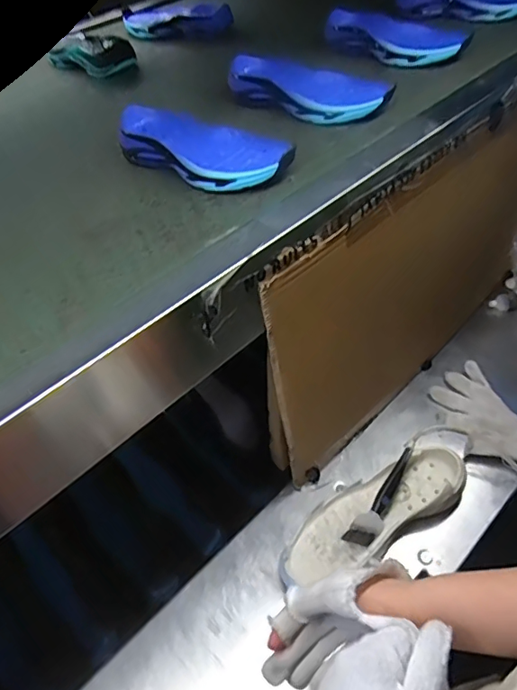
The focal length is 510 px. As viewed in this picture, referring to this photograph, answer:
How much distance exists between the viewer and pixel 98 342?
36.8 centimetres

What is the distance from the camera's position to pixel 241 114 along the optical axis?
2.074ft

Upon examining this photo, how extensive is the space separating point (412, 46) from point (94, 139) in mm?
440

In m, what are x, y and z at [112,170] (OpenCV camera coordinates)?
(-0.164, -0.195, 0.566)

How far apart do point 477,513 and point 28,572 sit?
0.64 metres

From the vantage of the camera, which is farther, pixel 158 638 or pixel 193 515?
pixel 193 515

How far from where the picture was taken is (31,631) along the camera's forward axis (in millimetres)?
684

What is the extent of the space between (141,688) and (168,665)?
0.04 m

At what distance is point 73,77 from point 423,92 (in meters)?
0.53

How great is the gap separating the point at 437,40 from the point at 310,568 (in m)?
0.71

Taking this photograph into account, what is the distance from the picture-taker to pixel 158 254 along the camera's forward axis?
0.44 meters

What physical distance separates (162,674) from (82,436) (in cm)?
29.3

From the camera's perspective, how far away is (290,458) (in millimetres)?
673

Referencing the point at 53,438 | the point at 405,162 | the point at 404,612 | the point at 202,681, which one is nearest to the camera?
the point at 404,612

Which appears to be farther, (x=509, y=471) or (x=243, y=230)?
(x=509, y=471)

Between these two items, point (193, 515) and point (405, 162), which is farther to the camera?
point (193, 515)

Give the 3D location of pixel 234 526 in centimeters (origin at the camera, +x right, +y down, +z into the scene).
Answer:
(-3.8, 28.5, 79.6)

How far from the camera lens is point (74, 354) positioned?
364 mm

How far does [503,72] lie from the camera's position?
0.63 m

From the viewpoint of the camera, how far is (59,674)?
2.118 feet

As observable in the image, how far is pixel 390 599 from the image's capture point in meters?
0.41

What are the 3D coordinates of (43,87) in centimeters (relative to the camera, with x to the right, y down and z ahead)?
(-32.7, -39.2, 77.1)

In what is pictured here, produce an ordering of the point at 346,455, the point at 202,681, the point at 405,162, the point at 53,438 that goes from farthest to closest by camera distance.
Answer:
the point at 346,455 > the point at 53,438 > the point at 202,681 > the point at 405,162
